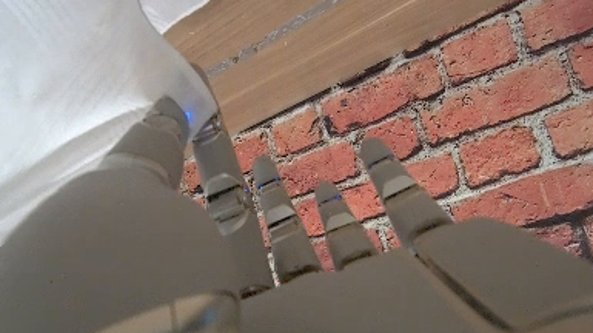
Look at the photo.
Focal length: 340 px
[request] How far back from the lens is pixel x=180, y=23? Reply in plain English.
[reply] I'd say 24.8 centimetres.
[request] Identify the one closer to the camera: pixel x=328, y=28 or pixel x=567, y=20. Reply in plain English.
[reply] Should be pixel x=328, y=28.
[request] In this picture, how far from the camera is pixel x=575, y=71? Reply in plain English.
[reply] The camera is 51.8 centimetres from pixel x=575, y=71.
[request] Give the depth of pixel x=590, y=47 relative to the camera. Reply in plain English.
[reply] About 51.4 centimetres from the camera.
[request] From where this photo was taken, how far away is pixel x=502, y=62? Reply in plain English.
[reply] Looks like 53.6 centimetres.
